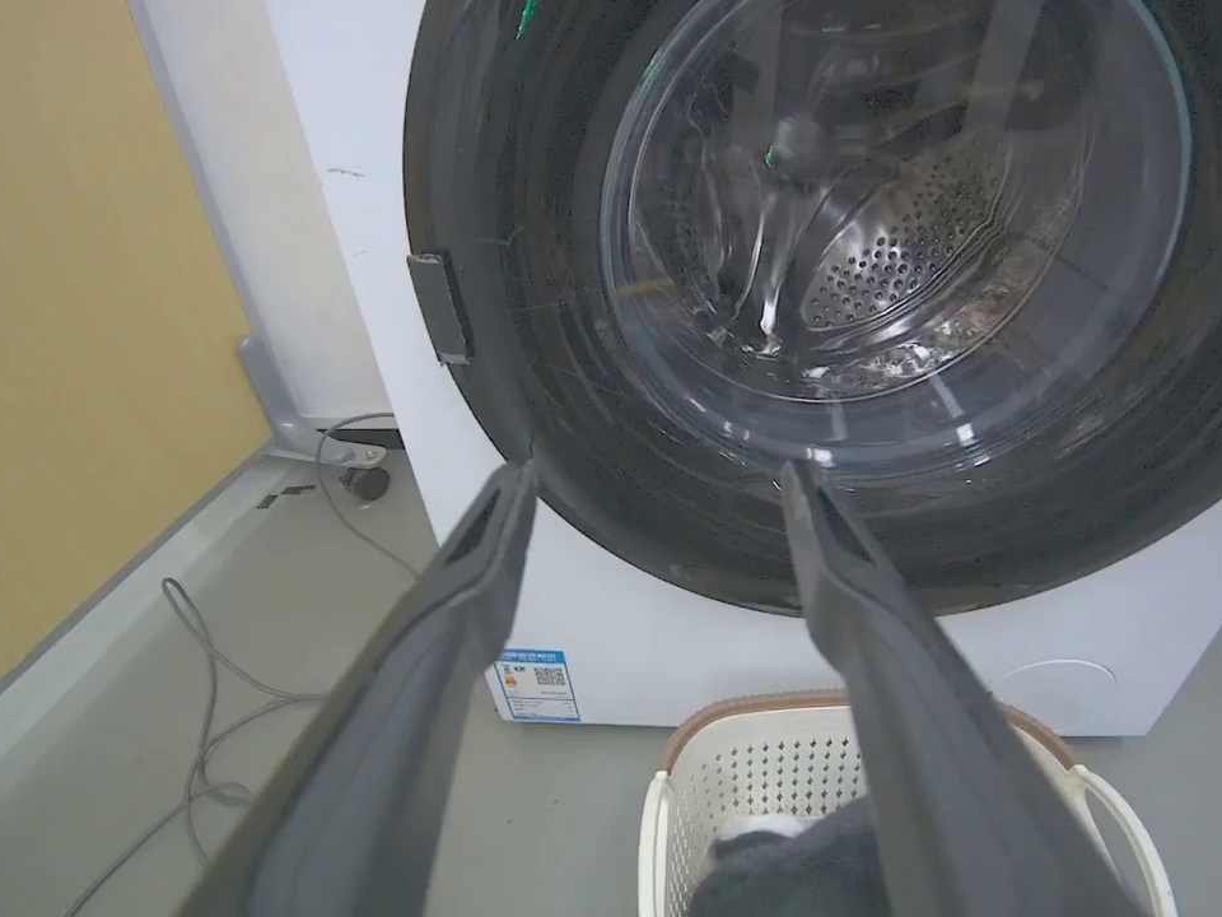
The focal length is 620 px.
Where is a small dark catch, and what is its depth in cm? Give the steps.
Pixel: (442, 305)
Endpoints: (424, 252), (458, 364)
Span in the image = √((458 - 424)² + (364 - 252)²) = 117 px
Real span ≈ 6.0 cm
Distance = focal length · real span / span in the image = 620 · 6.0 / 117 = 31.8 cm
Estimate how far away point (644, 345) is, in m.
0.397
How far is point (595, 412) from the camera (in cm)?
38.4
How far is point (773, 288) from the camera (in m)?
0.403
